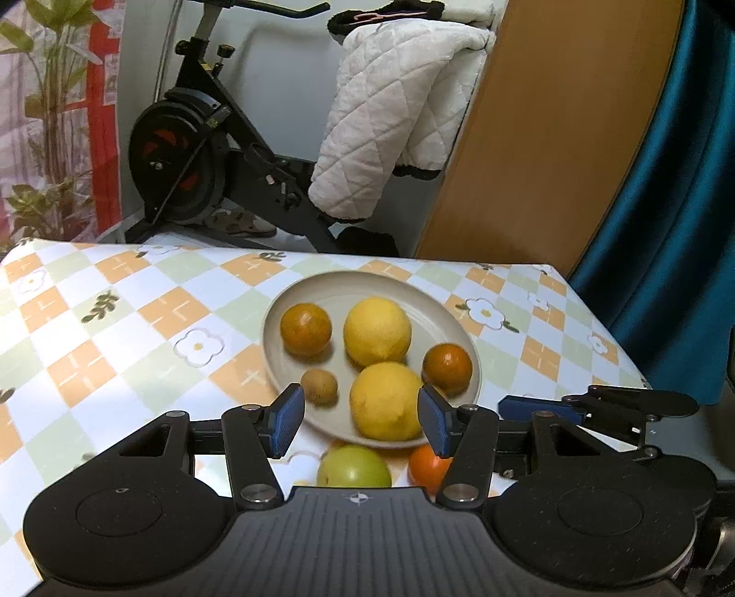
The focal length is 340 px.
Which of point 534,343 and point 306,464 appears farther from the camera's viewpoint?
point 534,343

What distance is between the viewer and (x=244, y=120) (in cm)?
87.2

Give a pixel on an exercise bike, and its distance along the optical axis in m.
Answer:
[184, 156], 0.931 m

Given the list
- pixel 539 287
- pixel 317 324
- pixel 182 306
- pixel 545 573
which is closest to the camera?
pixel 545 573

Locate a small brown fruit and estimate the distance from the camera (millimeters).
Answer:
(319, 387), 250 millimeters

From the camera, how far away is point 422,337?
33.8 cm

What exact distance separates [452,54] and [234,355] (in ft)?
2.247

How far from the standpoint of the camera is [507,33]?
37.1 centimetres

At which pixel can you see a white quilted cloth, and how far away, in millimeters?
(391, 124), 618 millimeters

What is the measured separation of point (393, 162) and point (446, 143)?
129 mm

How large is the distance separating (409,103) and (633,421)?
0.657 meters

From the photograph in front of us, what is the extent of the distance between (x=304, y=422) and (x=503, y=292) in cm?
34.3

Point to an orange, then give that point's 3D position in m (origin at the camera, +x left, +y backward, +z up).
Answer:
[427,465], at (-0.047, -0.215, -0.106)

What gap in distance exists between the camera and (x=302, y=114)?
1079mm

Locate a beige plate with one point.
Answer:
[349, 287]

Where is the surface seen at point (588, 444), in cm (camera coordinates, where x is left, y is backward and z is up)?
(-5.9, -6.9, -3.5)

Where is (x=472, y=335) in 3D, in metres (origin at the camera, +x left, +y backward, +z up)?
(-0.128, -0.371, -0.027)

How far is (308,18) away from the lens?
838mm

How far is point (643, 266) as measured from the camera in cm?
46.2

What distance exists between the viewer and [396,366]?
0.778 ft

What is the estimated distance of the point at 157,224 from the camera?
1.151 meters

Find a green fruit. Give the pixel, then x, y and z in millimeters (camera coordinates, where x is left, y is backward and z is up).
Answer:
(354, 466), at (3, -189, -92)
